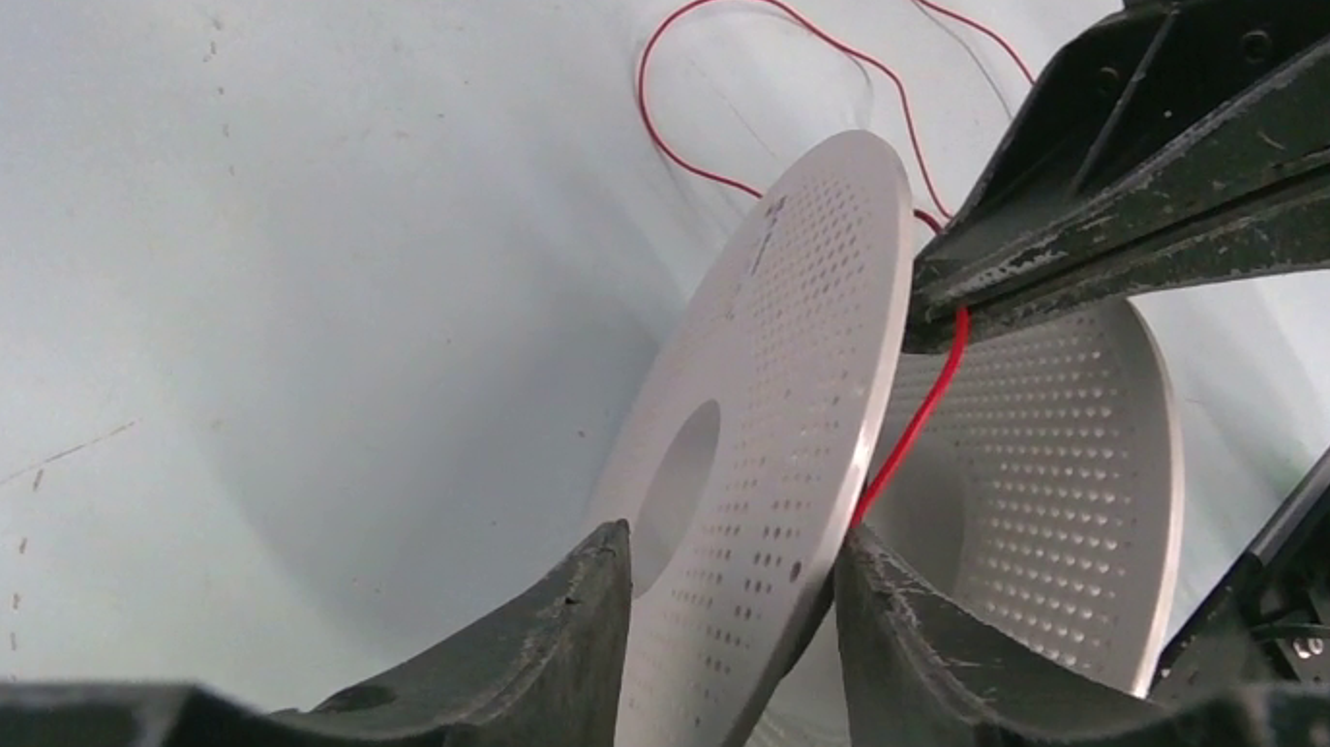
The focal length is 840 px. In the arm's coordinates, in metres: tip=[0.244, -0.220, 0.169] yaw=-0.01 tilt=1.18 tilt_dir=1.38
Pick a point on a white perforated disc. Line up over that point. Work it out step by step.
White perforated disc: pixel (732, 475)
Where the gripper would land: (732, 542)
Gap right in the picture ≈ 0.007 m
Gap up in the picture ≈ 0.016 m
Picture right, in the arm's axes = (cos(yaw), sin(yaw)) = (cos(-0.01), sin(-0.01)) = (1.000, -0.010)
Picture up, in the arm's axes = (-sin(yaw), cos(yaw)) = (0.010, 1.000)
Move = gap right · picture right + gap up · picture up = 0.007 · (1.000, -0.010) + 0.016 · (0.010, 1.000) = (0.007, 0.016) m
New position = tip + move = (0.244, -0.220) + (0.007, 0.016) = (0.251, -0.204) m
Length of the move = √(0.007² + 0.016²) = 0.017 m
Lined up to begin with (within 0.02 m)? 0.017 < 0.02, so yes
